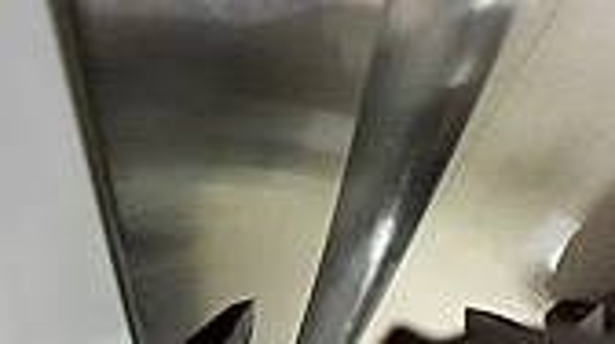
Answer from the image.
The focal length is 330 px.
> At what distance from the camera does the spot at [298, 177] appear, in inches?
7.4 in
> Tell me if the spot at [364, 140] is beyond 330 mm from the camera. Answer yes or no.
no
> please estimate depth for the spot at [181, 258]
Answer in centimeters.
17.4 cm
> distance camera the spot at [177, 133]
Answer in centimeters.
12.8 cm
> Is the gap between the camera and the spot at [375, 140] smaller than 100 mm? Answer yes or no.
no
